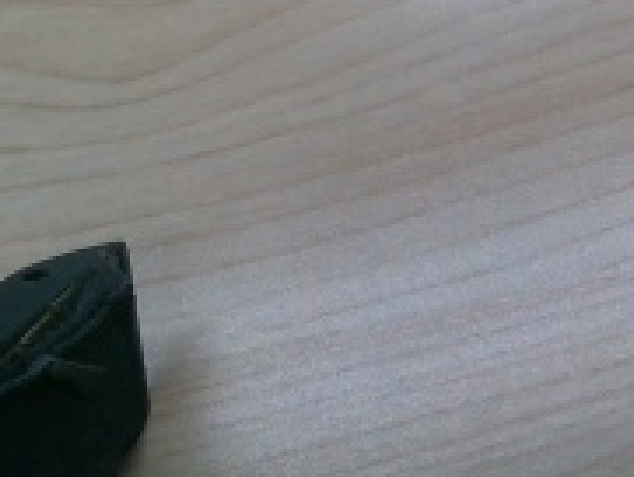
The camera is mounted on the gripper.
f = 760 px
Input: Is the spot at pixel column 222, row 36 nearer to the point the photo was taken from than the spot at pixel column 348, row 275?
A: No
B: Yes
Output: A
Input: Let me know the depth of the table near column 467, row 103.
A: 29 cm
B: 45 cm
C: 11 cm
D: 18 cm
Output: C
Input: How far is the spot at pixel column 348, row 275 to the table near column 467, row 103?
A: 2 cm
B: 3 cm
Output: B
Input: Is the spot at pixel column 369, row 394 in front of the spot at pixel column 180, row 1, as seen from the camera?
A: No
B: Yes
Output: B
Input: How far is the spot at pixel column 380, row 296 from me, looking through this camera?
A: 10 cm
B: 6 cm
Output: A
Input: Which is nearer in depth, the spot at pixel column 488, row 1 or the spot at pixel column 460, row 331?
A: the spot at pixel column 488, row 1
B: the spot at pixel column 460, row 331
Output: B
